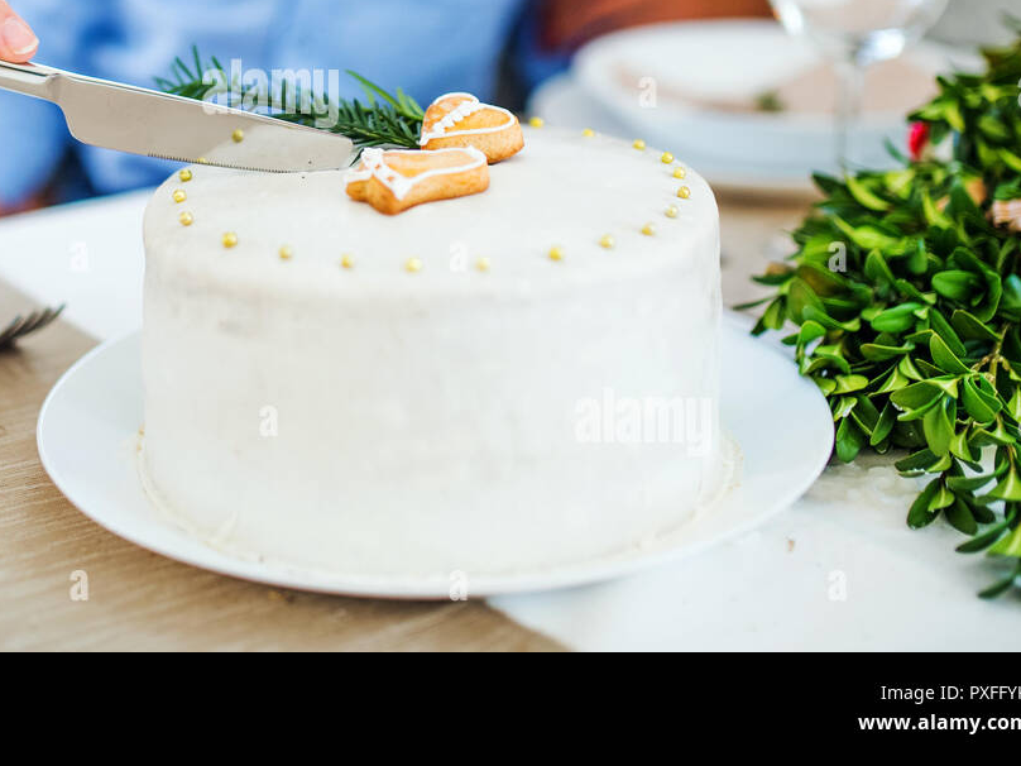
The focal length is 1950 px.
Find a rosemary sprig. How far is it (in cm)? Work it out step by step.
Position in the image: (303, 104)
Edge pixels: (159, 77), (422, 124)
Size in pixels = sqrt((422 - 159)^2 + (124 - 77)^2) = 267 px
Physical size ≈ 10.4 cm
Distance from the camera = focal length * physical size / size in pixels = 1950 * 10.4 / 267 = 76.0 cm
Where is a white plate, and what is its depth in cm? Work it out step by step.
Position in the image: (123, 504)
Edge pixels: (51, 472), (827, 459)
Size in pixels = sqrt((827 - 51)^2 + (472 - 459)^2) = 776 px
Physical size ≈ 26.5 cm
Distance from the camera = focal length * physical size / size in pixels = 1950 * 26.5 / 776 = 66.6 cm
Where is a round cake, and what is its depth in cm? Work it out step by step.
Position in the image: (436, 360)
Edge pixels: (145, 384), (713, 340)
Size in pixels = sqrt((713 - 145)^2 + (384 - 340)^2) = 570 px
Physical size ≈ 17.9 cm
Distance from the camera = focal length * physical size / size in pixels = 1950 * 17.9 / 570 = 61.2 cm
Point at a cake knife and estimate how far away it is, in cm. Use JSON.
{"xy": [143, 115], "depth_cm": 70.0}
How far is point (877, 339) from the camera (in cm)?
71.6
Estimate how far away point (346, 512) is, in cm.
61.0
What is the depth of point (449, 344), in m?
0.597
